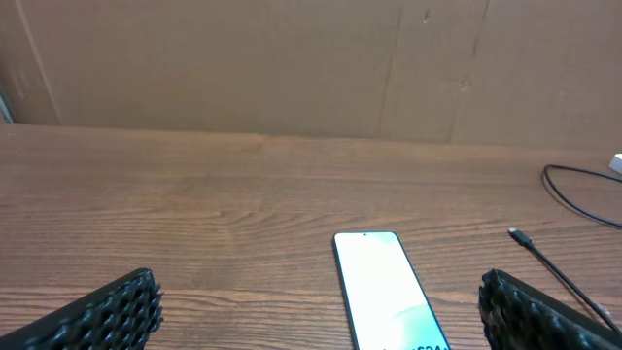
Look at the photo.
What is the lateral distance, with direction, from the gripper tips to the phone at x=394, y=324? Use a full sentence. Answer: The TCP must translate sideways to align with the phone, by 7cm to the right.
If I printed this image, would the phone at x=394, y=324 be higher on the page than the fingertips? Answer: No.
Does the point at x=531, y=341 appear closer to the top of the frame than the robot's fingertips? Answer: No.
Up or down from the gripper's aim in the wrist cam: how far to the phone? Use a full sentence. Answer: In the eye-in-hand camera, the up/down gap between the gripper's aim and the phone is 16cm down.
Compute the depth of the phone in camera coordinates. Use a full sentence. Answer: The distance between the camera and the phone comes out to 27cm.
